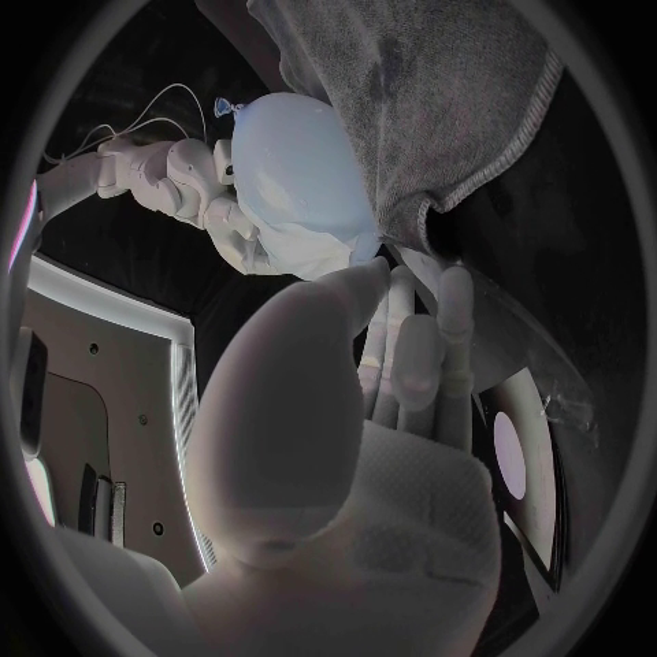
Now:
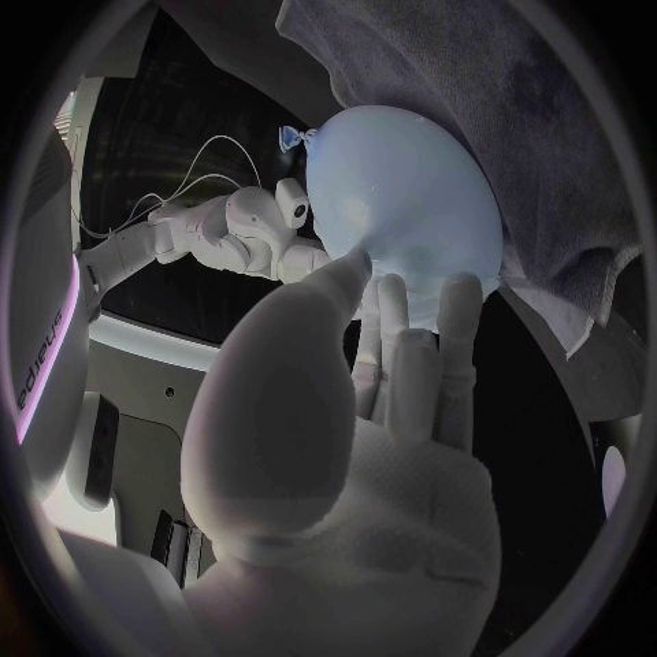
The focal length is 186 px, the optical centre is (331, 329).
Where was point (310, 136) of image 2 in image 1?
[238, 109]
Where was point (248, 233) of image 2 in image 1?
[183, 180]
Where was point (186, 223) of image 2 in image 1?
[132, 161]
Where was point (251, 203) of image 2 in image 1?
[190, 154]
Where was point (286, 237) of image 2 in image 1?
[215, 190]
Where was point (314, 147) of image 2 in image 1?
[240, 119]
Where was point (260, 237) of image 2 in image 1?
[193, 186]
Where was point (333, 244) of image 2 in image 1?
[240, 190]
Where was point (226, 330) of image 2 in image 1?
[155, 284]
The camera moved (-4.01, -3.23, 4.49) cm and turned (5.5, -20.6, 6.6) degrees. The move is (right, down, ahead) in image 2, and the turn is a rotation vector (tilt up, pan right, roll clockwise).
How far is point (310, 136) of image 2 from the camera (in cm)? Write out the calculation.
Match in image 1: (238, 109)
Lens distortion: too large to triangulate
Estimated depth ≈ 10.3 cm
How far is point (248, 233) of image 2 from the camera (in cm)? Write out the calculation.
Match in image 1: (183, 180)
Lens distortion: too large to triangulate
Estimated depth ≈ 23.5 cm
